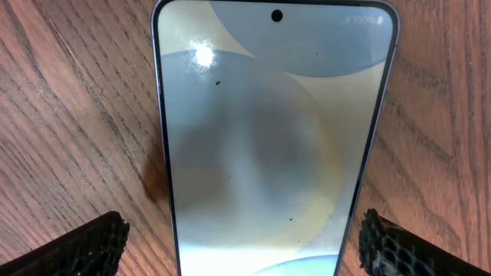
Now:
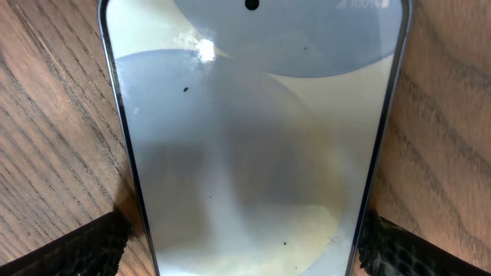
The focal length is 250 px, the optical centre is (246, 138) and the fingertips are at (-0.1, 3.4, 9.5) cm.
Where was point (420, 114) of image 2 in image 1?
[384, 108]
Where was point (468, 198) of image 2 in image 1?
[428, 179]
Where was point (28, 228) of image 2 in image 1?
[48, 212]
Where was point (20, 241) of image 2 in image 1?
[40, 224]
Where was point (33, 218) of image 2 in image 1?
[53, 203]
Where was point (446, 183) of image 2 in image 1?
[409, 167]
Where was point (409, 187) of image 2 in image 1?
[378, 171]
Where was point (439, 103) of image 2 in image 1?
[398, 98]
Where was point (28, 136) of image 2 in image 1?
[52, 129]
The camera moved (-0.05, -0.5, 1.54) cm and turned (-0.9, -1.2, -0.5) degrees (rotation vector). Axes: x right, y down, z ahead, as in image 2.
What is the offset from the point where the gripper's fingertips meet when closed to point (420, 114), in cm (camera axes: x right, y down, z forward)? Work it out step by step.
In image 1: (384, 108)
Lens distortion: small
Corrected for the turn = (384, 108) rotated by (0.9, 1.2, 0.5) degrees = (391, 105)
Parallax in x = 391 - 420 = -29 px
Pixels from centre = 391 - 246 = 145 px
Depth = (focal length × move right - pixels from centre × move ahead) / parallax = (250 × (-0.05) - 145 × 1.54) / (-29) = (-12.5 - 223.3) / (-29) = -235.8 / (-29) = 8.1 cm
Right of the camera = (x - centre x) × depth / focal length = (420 - 246) × 8.1 / 250 = 5.6 cm
Down from the camera = (y - centre y) × depth / focal length = (114 - 138) × 8.1 / 250 = -0.8 cm
From the fingertips = (right, down, depth) - fingertips = (5.6, -0.8, 8.1) - (-0.1, 3.4, 9.5) = (5.7, -4.2, -1.4) cm
Would the fingertips close on that exact spot? no
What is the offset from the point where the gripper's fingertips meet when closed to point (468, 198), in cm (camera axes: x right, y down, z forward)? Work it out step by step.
In image 1: (428, 179)
Lens distortion: small
Corrected for the turn = (428, 179) rotated by (0.9, 1.2, 0.5) degrees = (435, 177)
Parallax in x = 435 - 468 = -33 px
Pixels from centre = 435 - 246 = 189 px
Depth = (focal length × move right - pixels from centre × move ahead) / parallax = (250 × (-0.05) - 189 × 1.54) / (-33) = (-12.5 - 291.06) / (-33) = -303.56 / (-33) = 9.2 cm
Right of the camera = (x - centre x) × depth / focal length = (468 - 246) × 9.2 / 250 = 8.2 cm
Down from the camera = (y - centre y) × depth / focal length = (198 - 138) × 9.2 / 250 = 2.2 cm
From the fingertips = (right, down, depth) - fingertips = (8.2, 2.2, 9.2) - (-0.1, 3.4, 9.5) = (8.3, -1.2, -0.3) cm
Would the fingertips close on that exact spot? no
